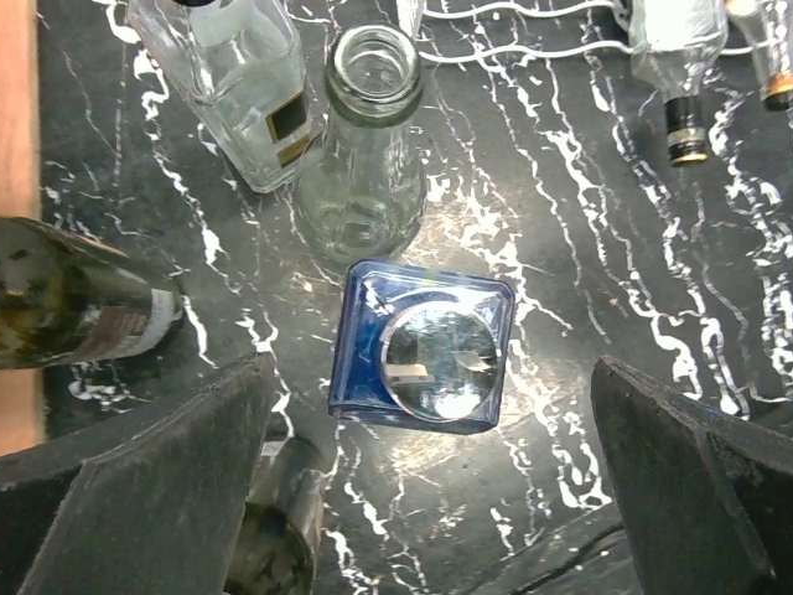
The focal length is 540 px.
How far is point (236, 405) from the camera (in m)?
0.12
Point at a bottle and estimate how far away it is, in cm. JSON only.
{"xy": [41, 300], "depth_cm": 24.0}
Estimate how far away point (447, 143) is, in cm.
47.1
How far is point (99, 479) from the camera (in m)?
0.07
